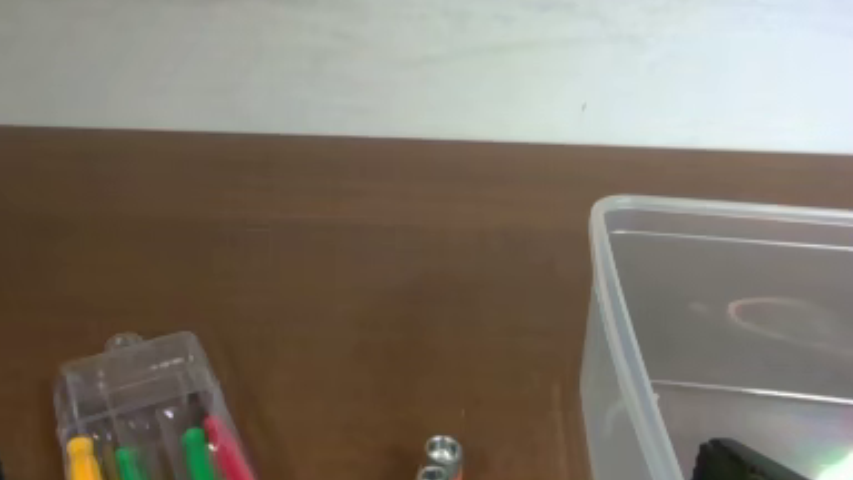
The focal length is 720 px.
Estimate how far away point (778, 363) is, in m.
0.343
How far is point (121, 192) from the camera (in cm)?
54.0
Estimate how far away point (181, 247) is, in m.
0.475
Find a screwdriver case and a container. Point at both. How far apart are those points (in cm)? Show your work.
Screwdriver case: pixel (161, 478), depth ≈ 30.2 cm
Container: pixel (836, 336), depth ≈ 33.0 cm
Gap across the image ≈ 30.9 cm
Depth gap = 33.0 - 30.2 = 2.8 cm
Distance = √(gap across the image² + depth gap²) = √(30.9² + 2.8²) = 31.0 cm
